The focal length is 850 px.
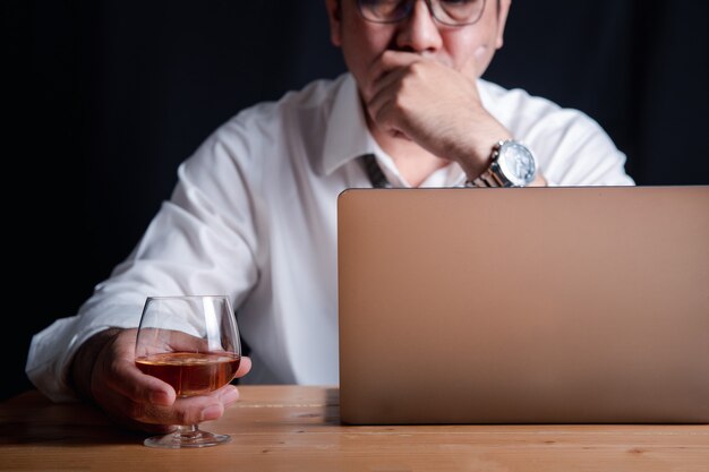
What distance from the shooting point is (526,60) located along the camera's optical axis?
94.7 inches

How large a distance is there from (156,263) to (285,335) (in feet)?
1.16

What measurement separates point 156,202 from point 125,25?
48 cm

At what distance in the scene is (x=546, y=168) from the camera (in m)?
1.90

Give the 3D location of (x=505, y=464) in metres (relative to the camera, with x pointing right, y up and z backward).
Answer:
(0.13, -0.20, -0.75)

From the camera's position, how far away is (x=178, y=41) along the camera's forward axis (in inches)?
91.2

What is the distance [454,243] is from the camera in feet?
2.82

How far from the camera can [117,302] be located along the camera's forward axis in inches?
52.5

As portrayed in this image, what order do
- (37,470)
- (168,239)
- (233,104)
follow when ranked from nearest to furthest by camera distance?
(37,470) < (168,239) < (233,104)

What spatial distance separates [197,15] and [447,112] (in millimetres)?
1060

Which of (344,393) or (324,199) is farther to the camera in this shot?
(324,199)

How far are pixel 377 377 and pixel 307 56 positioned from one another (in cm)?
163

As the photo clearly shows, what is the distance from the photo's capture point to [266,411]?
103 centimetres

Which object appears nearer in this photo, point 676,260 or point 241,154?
point 676,260

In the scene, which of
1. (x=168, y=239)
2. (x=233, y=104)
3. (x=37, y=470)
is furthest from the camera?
(x=233, y=104)

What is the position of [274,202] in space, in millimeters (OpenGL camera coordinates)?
(-174, 74, -1845)

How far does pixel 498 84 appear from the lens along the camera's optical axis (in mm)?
2414

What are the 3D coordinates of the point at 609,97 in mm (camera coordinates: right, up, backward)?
(720, 389, -2387)

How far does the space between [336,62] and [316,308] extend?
842mm

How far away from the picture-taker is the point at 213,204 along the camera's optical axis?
1.80 m

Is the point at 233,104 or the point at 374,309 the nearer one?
the point at 374,309

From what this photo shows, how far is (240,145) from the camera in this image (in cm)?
187

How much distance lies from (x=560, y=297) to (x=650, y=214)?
0.42ft
